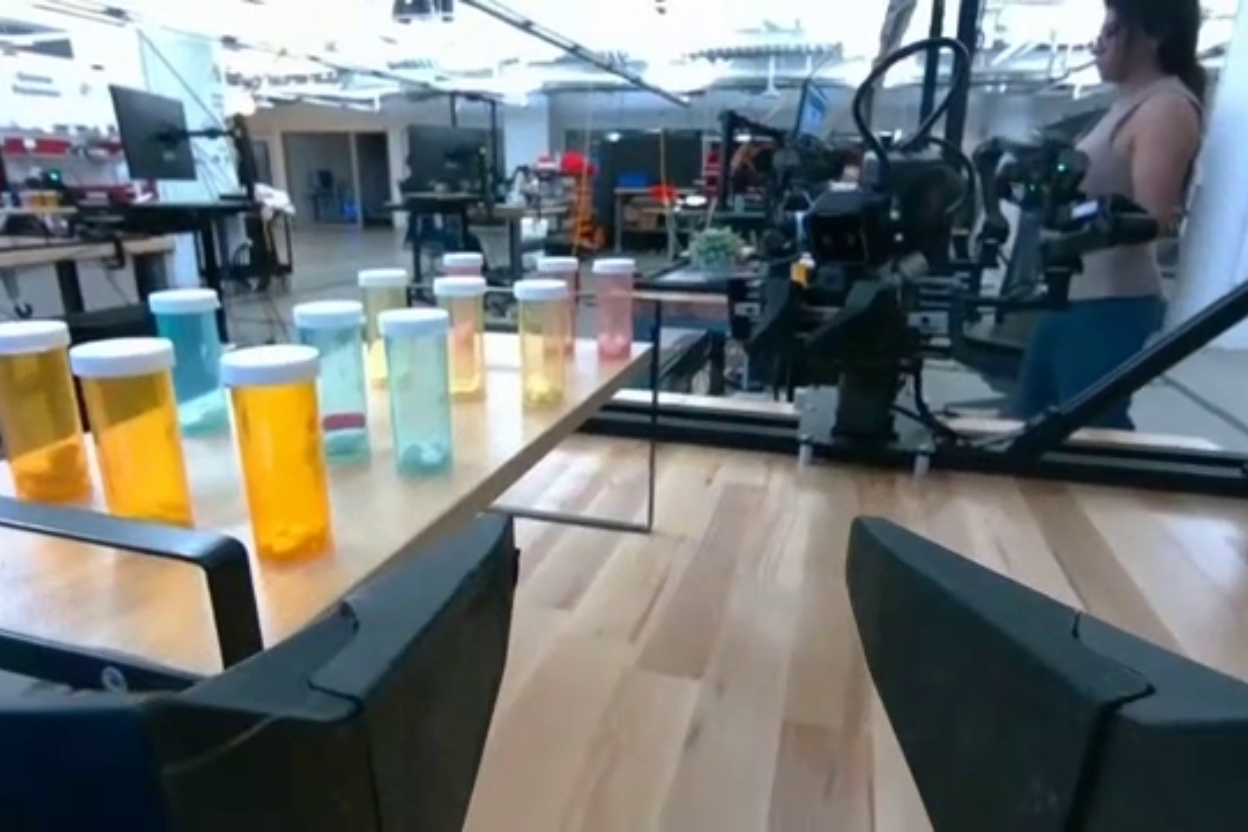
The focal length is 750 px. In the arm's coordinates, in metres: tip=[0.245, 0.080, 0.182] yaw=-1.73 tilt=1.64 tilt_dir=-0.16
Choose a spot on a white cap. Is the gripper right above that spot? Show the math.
White cap: pixel (19, 336)
Where the gripper would land: below the picture
Error right in the picture ≈ -0.210 m
Error up in the picture ≈ 0.139 m
Picture right, in the arm's axes = (cos(yaw), sin(yaw)) = (cos(-1.73), sin(-1.73)) = (-0.159, -0.987)
Picture up, in the arm's axes = (-sin(yaw), cos(yaw)) = (0.987, -0.159)
Move = error right × picture right + error up × picture up = -0.210 × (-0.159, -0.987) + 0.139 × (0.987, -0.159) = (0.171, 0.185) m
Target = tip + move = (0.245, 0.080) + (0.171, 0.185) = (0.416, 0.265) m
Length of the move = √(0.171² + 0.185²) = 0.252 m
Lined up (within 0.02 m)? 0.252 ≥ 0.02, so no
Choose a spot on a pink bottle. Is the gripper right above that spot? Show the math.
Pink bottle: pixel (615, 350)
Where the gripper would land: below the picture
Error right in the picture ≈ -0.021 m
Error up in the picture ≈ 0.395 m
Picture right, in the arm's axes = (cos(yaw), sin(yaw)) = (cos(-1.73), sin(-1.73)) = (-0.159, -0.987)
Picture up, in the arm's axes = (-sin(yaw), cos(yaw)) = (0.987, -0.159)
Move = error right × picture right + error up × picture up = -0.021 × (-0.159, -0.987) + 0.395 × (0.987, -0.159) = (0.393, -0.042) m
Target = tip + move = (0.245, 0.080) + (0.393, -0.042) = (0.638, 0.038) m
Length of the move = √(0.393² + (-0.042)²) = 0.395 m
Lined up (within 0.02 m)? 0.395 ≥ 0.02, so no
